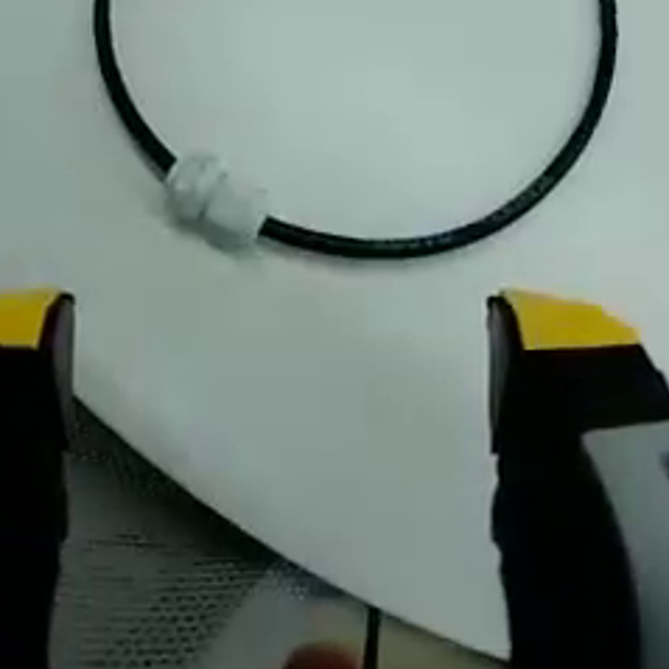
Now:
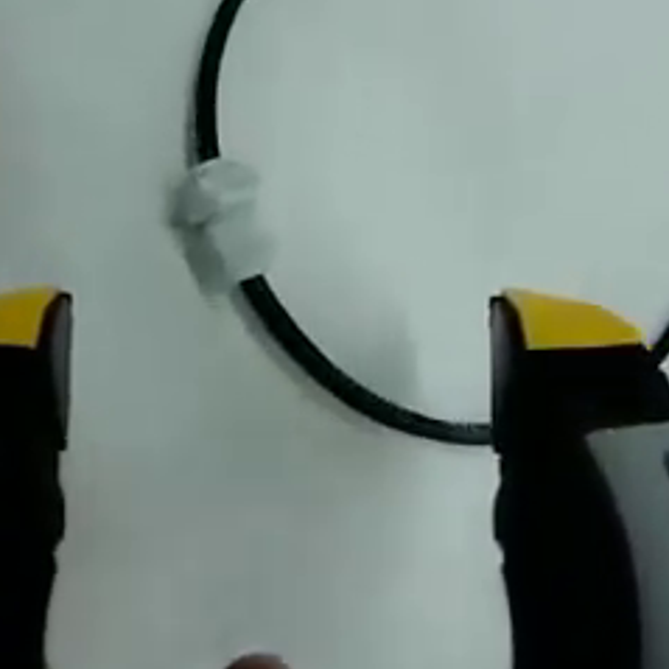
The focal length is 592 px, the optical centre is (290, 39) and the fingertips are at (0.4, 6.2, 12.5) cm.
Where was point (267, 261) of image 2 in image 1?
[265, 204]
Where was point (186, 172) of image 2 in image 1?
[162, 185]
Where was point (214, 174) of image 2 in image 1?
[182, 174]
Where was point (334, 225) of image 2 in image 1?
[292, 144]
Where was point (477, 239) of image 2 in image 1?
[410, 88]
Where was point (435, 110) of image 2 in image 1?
[309, 8]
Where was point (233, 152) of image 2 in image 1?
[183, 149]
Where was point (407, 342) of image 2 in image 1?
[408, 189]
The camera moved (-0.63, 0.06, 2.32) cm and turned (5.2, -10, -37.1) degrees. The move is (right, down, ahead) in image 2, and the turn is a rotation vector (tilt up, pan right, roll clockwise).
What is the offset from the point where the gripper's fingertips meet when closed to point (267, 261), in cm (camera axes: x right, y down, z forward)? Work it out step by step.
Same point in image 1: (265, 204)
Lens distortion: too large to triangulate
Depth ≈ 15.1 cm
Right of the camera ≈ -0.6 cm
Down from the camera ≈ 6.0 cm
Offset = (right, down, depth) − fingertips = (-0.6, 6.0, 15.1) − (0.4, 6.2, 12.5) = (-1.0, -0.2, 2.6) cm
Is that point where the fingertips would close? no
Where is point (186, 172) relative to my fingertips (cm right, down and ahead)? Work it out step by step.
Same point in image 1: (162, 185)
Lens distortion: too large to triangulate
Depth ≈ 16.5 cm
Right of the camera = (x − centre x) × depth / focal length = (186 − 290) × 16.5 / 592 = -2.9 cm
Down from the camera = (y − centre y) × depth / focal length = (172 − 39) × 16.5 / 592 = 3.7 cm
Offset = (right, down, depth) − fingertips = (-2.9, 3.7, 16.5) − (0.4, 6.2, 12.5) = (-3.3, -2.5, 4.0) cm
Is that point where the fingertips would close? no
